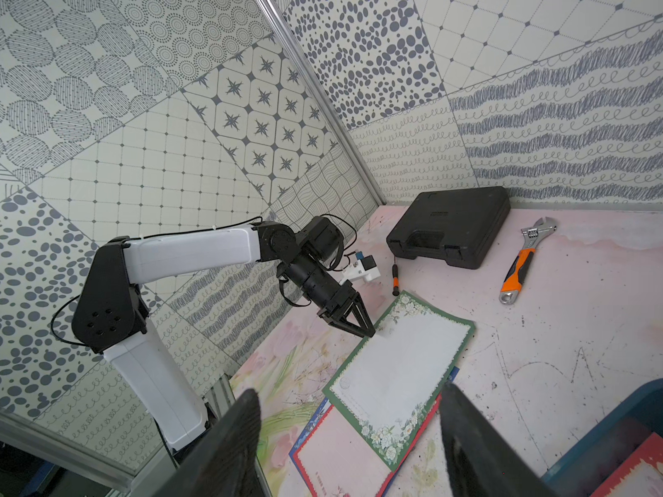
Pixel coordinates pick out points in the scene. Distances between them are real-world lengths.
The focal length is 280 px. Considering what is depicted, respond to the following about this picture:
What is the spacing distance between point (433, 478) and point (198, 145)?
0.785m

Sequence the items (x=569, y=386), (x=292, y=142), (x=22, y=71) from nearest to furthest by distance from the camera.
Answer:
(x=569, y=386) → (x=22, y=71) → (x=292, y=142)

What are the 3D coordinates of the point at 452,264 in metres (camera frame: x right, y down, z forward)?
(0.256, 0.031, 0.576)

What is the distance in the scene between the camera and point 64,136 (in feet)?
1.945

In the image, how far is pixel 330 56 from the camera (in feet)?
2.419

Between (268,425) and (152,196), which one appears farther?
(152,196)

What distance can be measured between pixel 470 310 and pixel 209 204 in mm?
659

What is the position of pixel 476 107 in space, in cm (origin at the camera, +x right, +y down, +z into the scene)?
(29.7, -26.9, 55.0)

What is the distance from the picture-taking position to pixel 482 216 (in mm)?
549

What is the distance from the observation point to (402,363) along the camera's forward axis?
50.1cm

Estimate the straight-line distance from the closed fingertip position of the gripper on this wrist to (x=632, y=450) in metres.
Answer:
0.371

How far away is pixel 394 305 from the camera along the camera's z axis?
2.009ft

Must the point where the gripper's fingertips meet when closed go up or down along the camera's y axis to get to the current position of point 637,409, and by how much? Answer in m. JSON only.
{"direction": "down", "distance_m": 0.094}

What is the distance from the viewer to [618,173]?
451 mm

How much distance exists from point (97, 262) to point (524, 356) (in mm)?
580

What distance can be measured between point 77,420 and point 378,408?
687 mm

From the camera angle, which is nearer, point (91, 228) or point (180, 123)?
point (91, 228)

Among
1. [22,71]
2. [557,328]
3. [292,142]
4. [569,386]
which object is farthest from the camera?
[292,142]

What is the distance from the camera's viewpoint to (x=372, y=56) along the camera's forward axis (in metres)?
0.645

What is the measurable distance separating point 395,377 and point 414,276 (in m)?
0.226

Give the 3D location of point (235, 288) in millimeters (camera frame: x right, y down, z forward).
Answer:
(-268, 104, 803)

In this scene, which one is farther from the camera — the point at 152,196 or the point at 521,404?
the point at 152,196

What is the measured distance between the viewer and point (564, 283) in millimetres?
427

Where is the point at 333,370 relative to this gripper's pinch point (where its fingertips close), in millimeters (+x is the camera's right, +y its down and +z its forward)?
(0, 189, 496)

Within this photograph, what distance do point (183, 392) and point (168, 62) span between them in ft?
2.187

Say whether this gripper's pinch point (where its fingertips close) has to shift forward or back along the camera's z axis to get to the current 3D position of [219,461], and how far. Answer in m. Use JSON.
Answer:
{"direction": "back", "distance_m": 0.026}

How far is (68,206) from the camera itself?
24.02 inches
